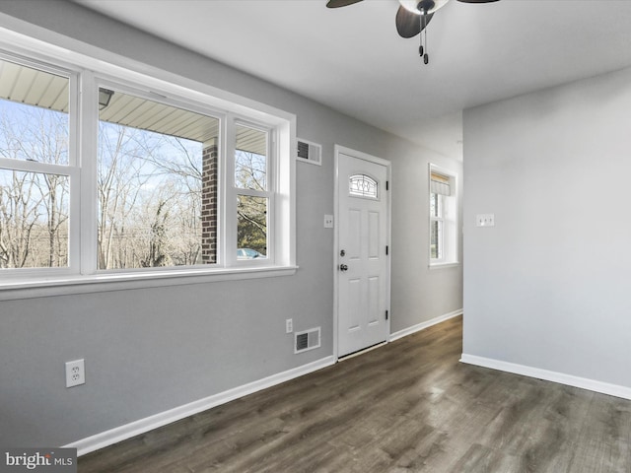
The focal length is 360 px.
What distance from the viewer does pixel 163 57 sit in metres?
2.35

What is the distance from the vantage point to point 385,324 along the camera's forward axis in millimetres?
4188

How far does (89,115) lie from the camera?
2127 millimetres

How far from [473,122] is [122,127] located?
3.08m

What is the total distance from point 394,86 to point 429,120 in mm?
1014

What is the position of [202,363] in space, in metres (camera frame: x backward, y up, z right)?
(-2.52, -0.90, -0.80)

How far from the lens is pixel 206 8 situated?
6.66 feet

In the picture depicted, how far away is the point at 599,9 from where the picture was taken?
2002 mm

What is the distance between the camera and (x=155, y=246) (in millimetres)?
2461

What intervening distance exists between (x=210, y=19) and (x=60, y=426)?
8.04ft

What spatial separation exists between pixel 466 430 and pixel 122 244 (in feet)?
8.18

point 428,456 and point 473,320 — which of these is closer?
point 428,456

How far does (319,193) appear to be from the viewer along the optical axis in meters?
3.41

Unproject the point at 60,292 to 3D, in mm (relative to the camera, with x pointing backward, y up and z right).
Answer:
(-1924, -301, -1377)

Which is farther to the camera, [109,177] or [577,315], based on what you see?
[577,315]

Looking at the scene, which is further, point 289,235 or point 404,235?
point 404,235

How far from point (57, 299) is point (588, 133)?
3910 millimetres

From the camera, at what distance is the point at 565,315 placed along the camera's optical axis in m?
2.98

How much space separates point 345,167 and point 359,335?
1.80 meters

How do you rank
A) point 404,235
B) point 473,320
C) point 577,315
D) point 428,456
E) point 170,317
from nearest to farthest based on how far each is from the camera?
point 428,456 < point 170,317 < point 577,315 < point 473,320 < point 404,235

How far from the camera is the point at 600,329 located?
281 cm

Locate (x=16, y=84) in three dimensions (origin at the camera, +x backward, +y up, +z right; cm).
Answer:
(-194, 83, -163)

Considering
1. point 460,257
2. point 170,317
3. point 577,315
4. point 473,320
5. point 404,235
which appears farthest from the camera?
point 460,257
